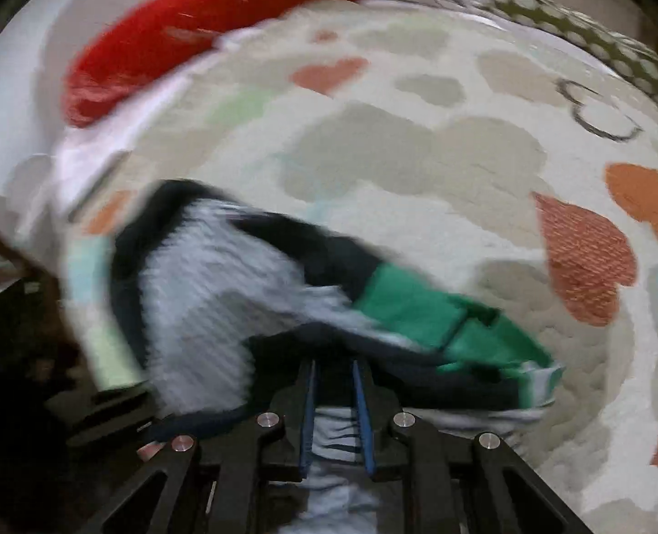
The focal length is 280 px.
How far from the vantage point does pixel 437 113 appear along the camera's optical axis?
0.191 meters

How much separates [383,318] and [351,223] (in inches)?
2.65

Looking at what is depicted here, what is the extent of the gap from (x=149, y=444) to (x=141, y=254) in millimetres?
135

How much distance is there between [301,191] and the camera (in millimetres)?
188

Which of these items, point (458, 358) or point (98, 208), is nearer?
point (458, 358)

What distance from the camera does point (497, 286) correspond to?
5.08 inches

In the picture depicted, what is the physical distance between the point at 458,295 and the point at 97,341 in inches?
11.89

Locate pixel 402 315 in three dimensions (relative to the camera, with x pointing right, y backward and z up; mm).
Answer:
(33, -120, -21)

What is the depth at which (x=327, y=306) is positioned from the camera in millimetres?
130

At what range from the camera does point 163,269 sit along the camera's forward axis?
0.549ft

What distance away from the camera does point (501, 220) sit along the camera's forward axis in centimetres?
14.3

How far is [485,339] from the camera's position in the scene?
0.358 ft

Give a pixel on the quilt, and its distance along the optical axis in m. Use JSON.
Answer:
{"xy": [427, 161], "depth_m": 0.173}

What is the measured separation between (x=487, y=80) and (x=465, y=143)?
4.56 inches

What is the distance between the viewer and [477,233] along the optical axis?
0.472ft

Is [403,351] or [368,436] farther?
[403,351]

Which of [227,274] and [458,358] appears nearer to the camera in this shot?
[458,358]

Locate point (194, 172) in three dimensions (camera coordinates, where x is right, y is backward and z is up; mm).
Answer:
(-130, -242, 95)
